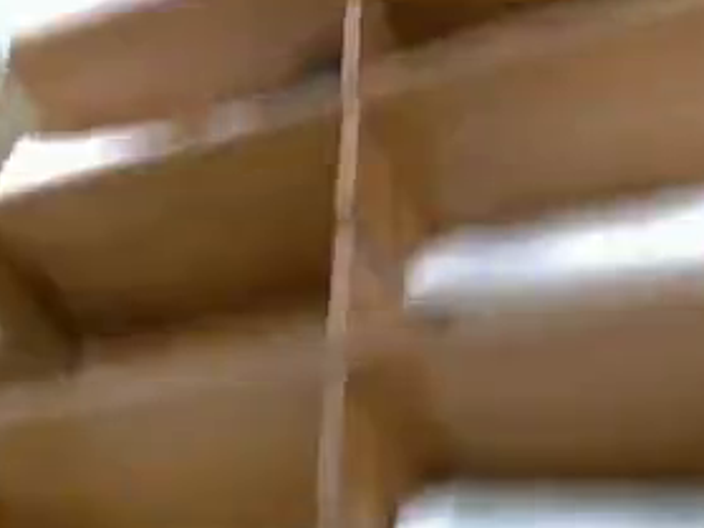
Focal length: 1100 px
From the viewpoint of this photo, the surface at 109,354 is twenty-six centimetres away.
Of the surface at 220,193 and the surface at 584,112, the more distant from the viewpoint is the surface at 220,193.
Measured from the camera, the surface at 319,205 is twenty-one centimetres away.
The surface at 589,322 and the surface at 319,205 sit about six centimetres from each other.
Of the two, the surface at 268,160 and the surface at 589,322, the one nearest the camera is the surface at 589,322.
